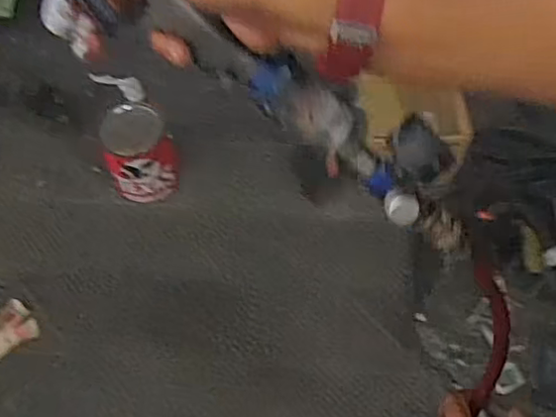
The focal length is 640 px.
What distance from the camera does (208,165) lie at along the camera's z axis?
157.4 cm

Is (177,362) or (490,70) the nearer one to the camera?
(490,70)

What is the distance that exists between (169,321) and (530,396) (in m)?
0.80

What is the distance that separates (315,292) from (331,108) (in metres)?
1.12

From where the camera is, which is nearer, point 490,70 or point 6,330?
point 490,70

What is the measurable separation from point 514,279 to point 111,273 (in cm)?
91.9

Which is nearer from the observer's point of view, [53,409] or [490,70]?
[490,70]

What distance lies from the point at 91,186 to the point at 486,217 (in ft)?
3.20

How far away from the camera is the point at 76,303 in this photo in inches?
58.32

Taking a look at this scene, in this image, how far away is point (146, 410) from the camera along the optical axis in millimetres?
1382

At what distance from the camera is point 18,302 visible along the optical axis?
1457 mm

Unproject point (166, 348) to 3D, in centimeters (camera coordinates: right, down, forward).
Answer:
(-25.3, 31.6, 145.3)

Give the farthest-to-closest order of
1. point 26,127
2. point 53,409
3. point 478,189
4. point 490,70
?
point 26,127, point 478,189, point 53,409, point 490,70

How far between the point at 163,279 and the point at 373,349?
1.687 feet

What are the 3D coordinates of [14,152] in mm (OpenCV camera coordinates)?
(-700, -150, 1708)

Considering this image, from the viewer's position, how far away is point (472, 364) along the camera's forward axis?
137.6cm

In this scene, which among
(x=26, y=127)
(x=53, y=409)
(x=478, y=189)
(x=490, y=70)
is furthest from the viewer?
(x=26, y=127)

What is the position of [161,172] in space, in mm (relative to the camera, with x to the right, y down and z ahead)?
(-281, -86, 1545)

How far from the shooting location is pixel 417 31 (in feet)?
1.05

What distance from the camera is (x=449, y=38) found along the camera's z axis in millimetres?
322

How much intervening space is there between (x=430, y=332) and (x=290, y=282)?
0.33m

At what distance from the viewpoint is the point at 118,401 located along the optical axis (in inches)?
54.58

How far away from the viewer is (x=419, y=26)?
1.046 ft
